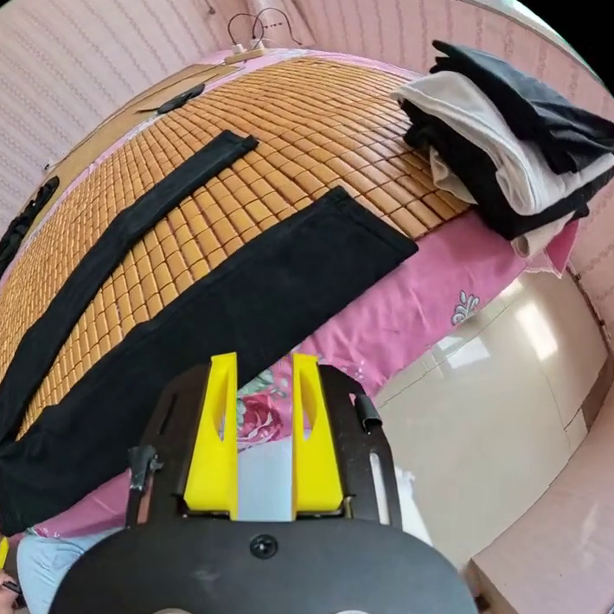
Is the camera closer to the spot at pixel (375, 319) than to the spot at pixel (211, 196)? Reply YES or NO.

YES

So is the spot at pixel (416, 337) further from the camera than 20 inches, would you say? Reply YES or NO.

NO

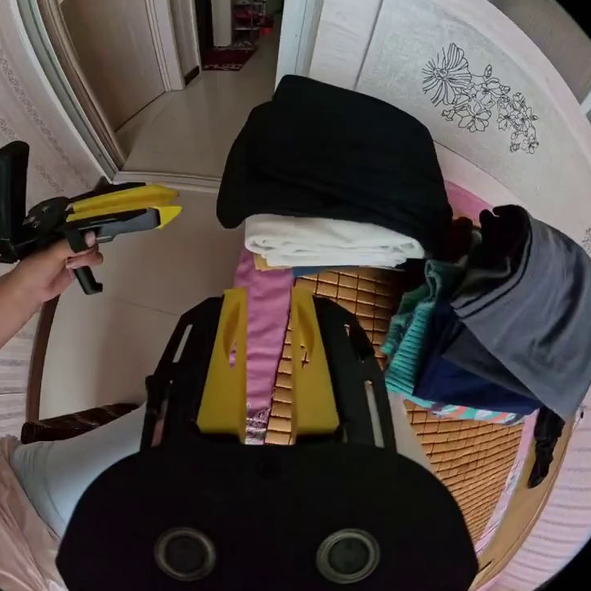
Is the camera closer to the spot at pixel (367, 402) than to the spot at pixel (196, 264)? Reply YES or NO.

YES

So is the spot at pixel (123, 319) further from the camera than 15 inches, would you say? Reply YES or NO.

YES

